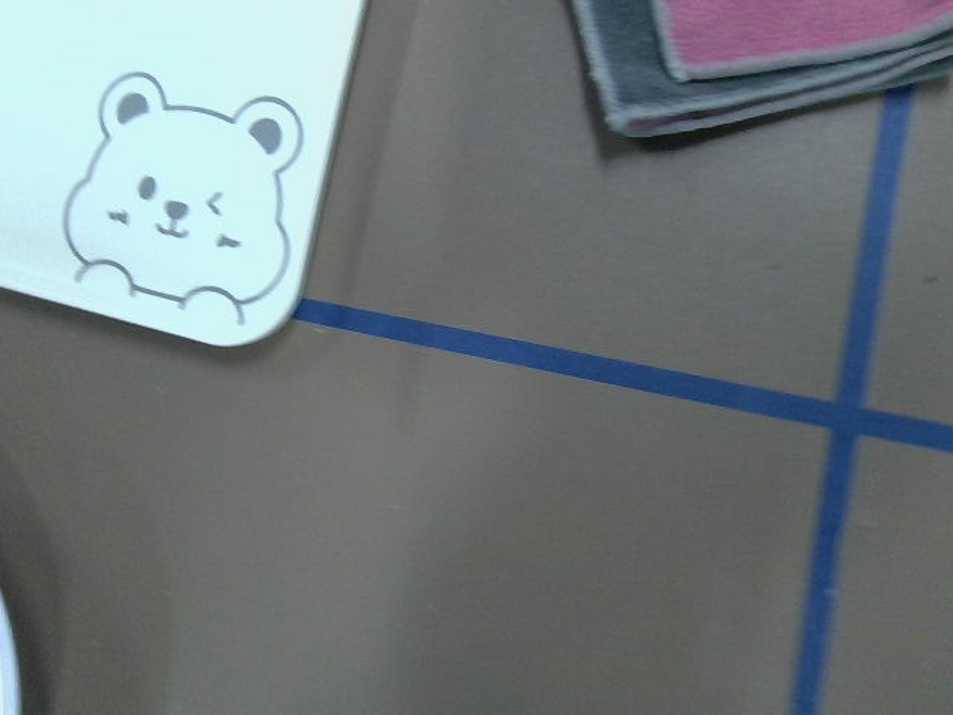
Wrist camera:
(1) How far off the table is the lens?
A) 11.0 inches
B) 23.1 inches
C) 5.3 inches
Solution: A)
